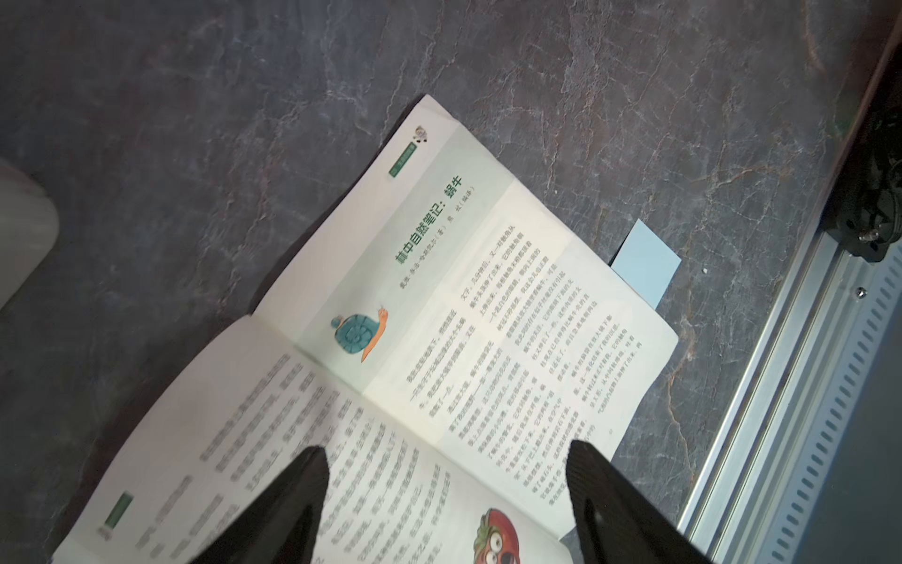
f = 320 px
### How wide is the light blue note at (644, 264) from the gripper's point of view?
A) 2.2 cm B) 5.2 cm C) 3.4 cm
B

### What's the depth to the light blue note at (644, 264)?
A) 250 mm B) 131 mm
A

